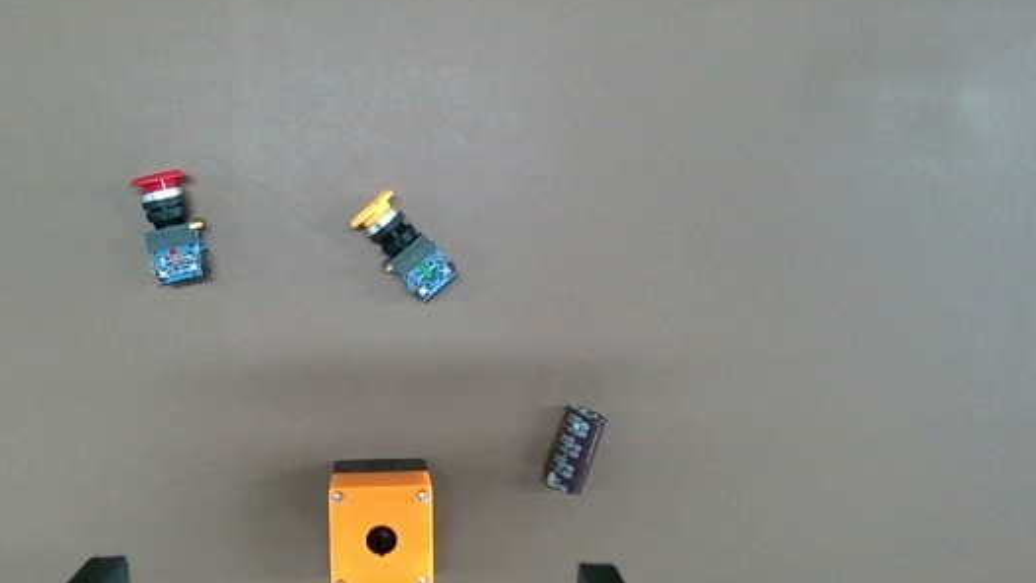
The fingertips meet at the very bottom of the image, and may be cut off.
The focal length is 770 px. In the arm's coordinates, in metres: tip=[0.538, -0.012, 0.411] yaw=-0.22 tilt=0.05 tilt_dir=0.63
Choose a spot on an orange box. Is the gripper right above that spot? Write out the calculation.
Orange box: pixel (383, 522)
Where the gripper would land: (373, 341)
Error right in the image ≈ 0.006 m
Error up in the image ≈ -0.120 m
Image right, in the arm's axes = (cos(yaw), sin(yaw)) = (cos(-0.22), sin(-0.22)) = (0.976, -0.218)
Image up, in the arm's axes = (-sin(yaw), cos(yaw)) = (0.218, 0.976)
Move = error right · image right + error up · image up = 0.006 · (0.976, -0.218) + (-0.120) · (0.218, 0.976) = (-0.020, -0.118) m
Target = tip + move = (0.538, -0.012) + (-0.020, -0.118) = (0.518, -0.130) m
Length of the move = √((-0.020)² + (-0.118)²) = 0.120 m
Lined up (within 0.02 m)? 0.120 ≥ 0.02, so no
